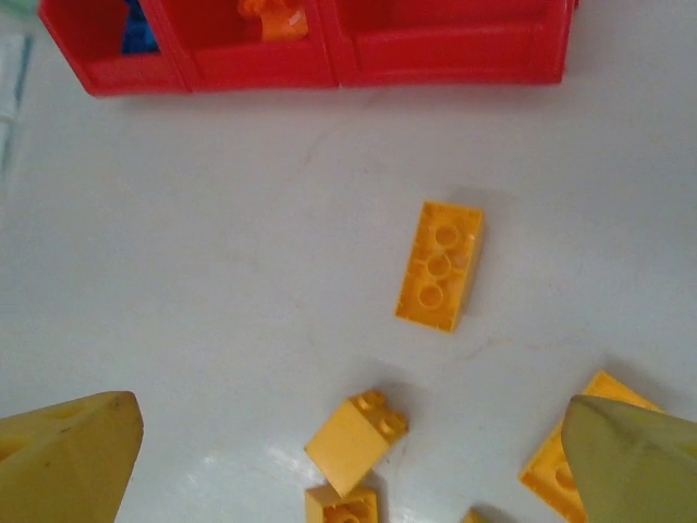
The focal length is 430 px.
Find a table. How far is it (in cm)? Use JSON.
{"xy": [196, 271], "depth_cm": 31.6}
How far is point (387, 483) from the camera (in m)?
0.234
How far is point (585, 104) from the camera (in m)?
0.219
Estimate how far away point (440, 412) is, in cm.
22.8
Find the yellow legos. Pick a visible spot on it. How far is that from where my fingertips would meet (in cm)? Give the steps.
Where the fingertips would meet: at (352, 414), depth ~ 9.4 cm
Yellow legos: at (440, 265), depth ~ 21.9 cm
Ahead = object depth - fingertip depth = 21.9 - 9.4 = 12.5 cm
Right of the fingertips ~ 4.7 cm
Down from the fingertips ~ -3.2 cm
Straight-line distance = sqrt(ahead**2 + right**2 + down**2) = sqrt(12.5**2 + 4.7**2 + (-3.2)**2) = 13.7 cm
